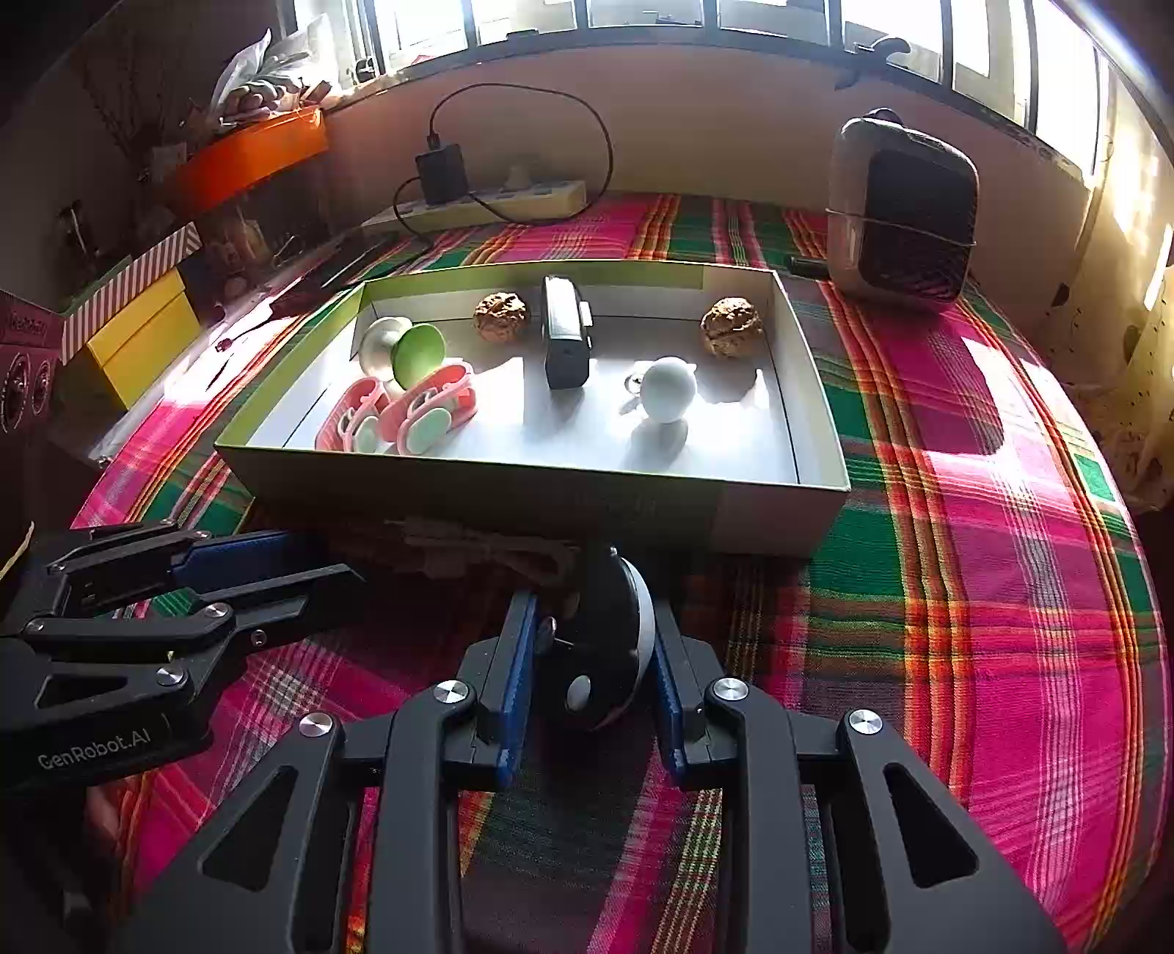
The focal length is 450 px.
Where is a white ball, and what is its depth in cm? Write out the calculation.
Position in the image: (666, 385)
Edges: (667, 357), (667, 423)
Apparent size = 423 - 357 = 66 px
True size ~ 2.5 cm
Distance from the camera = focal length * true size / apparent size = 450 * 2.5 / 66 = 17.0 cm
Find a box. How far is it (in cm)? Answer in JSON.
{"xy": [743, 498], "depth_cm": 11.7}
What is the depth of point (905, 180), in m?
0.171
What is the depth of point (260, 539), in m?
0.126
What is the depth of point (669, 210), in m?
0.384
